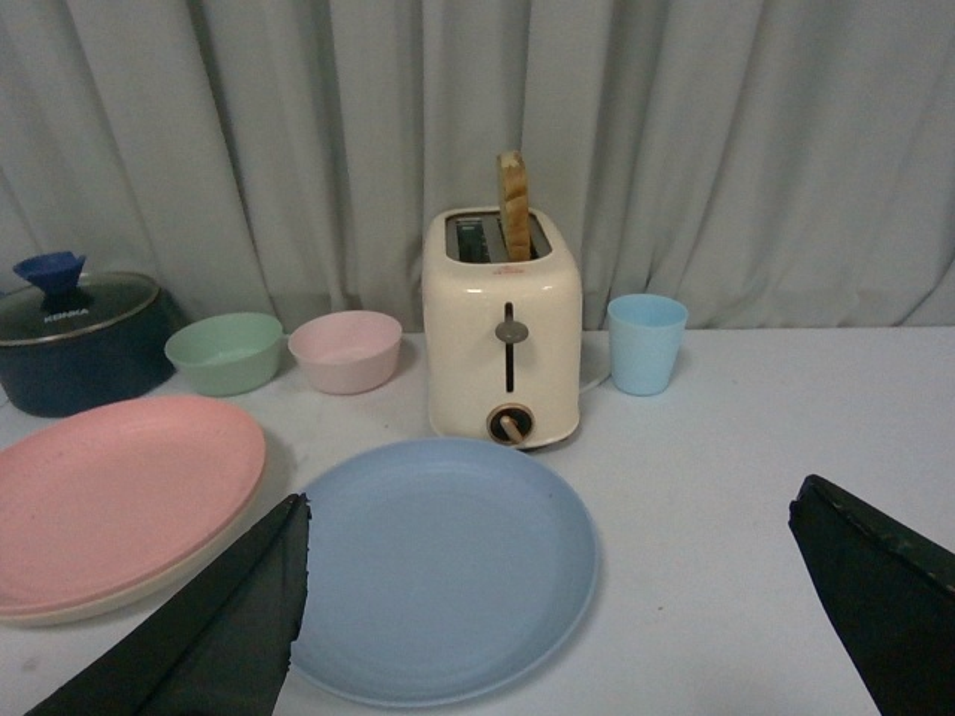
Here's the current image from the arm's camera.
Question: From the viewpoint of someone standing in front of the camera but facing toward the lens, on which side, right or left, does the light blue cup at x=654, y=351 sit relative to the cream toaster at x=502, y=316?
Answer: left

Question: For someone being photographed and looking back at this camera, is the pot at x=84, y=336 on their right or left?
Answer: right

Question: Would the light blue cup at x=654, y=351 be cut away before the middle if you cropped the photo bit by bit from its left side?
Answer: no

